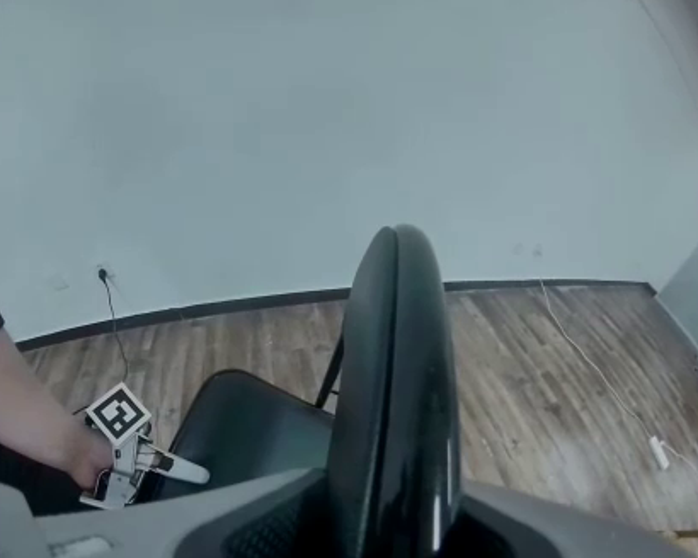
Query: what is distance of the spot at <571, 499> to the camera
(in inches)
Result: That's 24.4 inches.
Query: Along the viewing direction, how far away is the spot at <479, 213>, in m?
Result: Approximately 1.288 meters.
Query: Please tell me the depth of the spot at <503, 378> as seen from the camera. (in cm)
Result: 111.5 centimeters from the camera.
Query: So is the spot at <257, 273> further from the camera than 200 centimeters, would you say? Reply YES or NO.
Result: NO
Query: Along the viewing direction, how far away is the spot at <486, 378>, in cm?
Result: Looks like 110.9 centimeters.
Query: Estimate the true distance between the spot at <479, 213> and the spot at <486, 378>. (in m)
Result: Looks like 0.866 meters.
